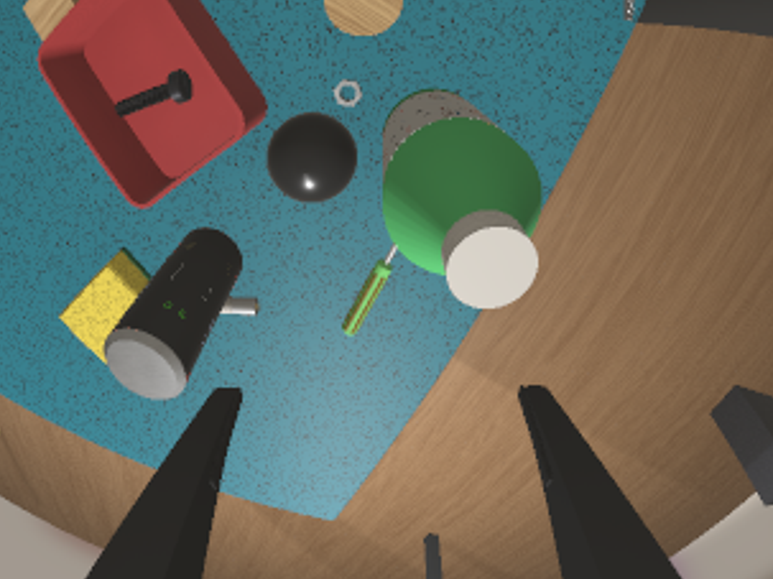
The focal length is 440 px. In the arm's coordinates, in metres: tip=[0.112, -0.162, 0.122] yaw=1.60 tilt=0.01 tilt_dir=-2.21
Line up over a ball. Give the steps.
Ball: pixel (312, 156)
Going straight down, the gripper lands at: (380, 172)
Offset right in the picture ≈ -0.038 m
Offset up in the picture ≈ 0.028 m
Picture right, in the arm's axes = (cos(yaw), sin(yaw)) = (cos(1.60), sin(1.60)) = (-0.029, 1.000)
Picture up, in the arm's axes = (-sin(yaw), cos(yaw)) = (-1.000, -0.029)
Move = offset right · picture right + offset up · picture up = -0.038 · (-0.029, 1.000) + 0.028 · (-1.000, -0.029) = (-0.027, -0.039) m
Goal = tip + move = (0.112, -0.162) + (-0.027, -0.039) = (0.085, -0.201) m
Distance to move = √((-0.027)² + (-0.039)²) = 0.047 m
Lined up already (within 0.02 m)? 0.047 ≥ 0.02, so no
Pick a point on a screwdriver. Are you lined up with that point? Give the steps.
Screwdriver: pixel (368, 294)
Going straight down, the gripper lands at: (380, 172)
Offset right in the picture ≈ -0.010 m
Offset up in the picture ≈ -0.092 m
Picture right, in the arm's axes = (cos(yaw), sin(yaw)) = (cos(1.60), sin(1.60)) = (-0.029, 1.000)
Picture up, in the arm's axes = (-sin(yaw), cos(yaw)) = (-1.000, -0.029)
Move = offset right · picture right + offset up · picture up = -0.010 · (-0.029, 1.000) + (-0.092) · (-1.000, -0.029) = (0.092, -0.007) m
Goal = tip + move = (0.112, -0.162) + (0.092, -0.007) = (0.204, -0.169) m
Distance to move = √(0.092² + (-0.007)²) = 0.092 m
Lined up (within 0.02 m)? 0.092 ≥ 0.02, so no
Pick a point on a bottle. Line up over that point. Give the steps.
Bottle: pixel (460, 187)
Going straight down, the gripper lands at: (380, 172)
Offset right in the picture ≈ 0.028 m
Offset up in the picture ≈ 0.042 m (as if seen from straight overhead; perspective puts the point's pixel below the landing spot)
Picture right, in the arm's axes = (cos(yaw), sin(yaw)) = (cos(1.60), sin(1.60)) = (-0.029, 1.000)
Picture up, in the arm's axes = (-sin(yaw), cos(yaw)) = (-1.000, -0.029)
Move = offset right · picture right + offset up · picture up = 0.028 · (-0.029, 1.000) + 0.042 · (-1.000, -0.029) = (-0.043, 0.027) m
Goal = tip + move = (0.112, -0.162) + (-0.043, 0.027) = (0.069, -0.135) m
Distance to move = √((-0.043)² + 0.027²) = 0.051 m
Lined up already (within 0.02 m)? 0.051 ≥ 0.02, so no
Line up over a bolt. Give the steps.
Bolt: pixel (174, 90)
Going straight down, the gripper lands at: (380, 172)
Offset right in the picture ≈ -0.131 m
Offset up in the picture ≈ 0.069 m
Picture right, in the arm's axes = (cos(yaw), sin(yaw)) = (cos(1.60), sin(1.60)) = (-0.029, 1.000)
Picture up, in the arm's axes = (-sin(yaw), cos(yaw)) = (-1.000, -0.029)
Move = offset right · picture right + offset up · picture up = -0.131 · (-0.029, 1.000) + 0.069 · (-1.000, -0.029) = (-0.065, -0.133) m
Goal = tip + move = (0.112, -0.162) + (-0.065, -0.133) = (0.047, -0.295) m
Distance to move = √((-0.065)² + (-0.133)²) = 0.148 m
Lined up already (within 0.02 m)? 0.148 ≥ 0.02, so no
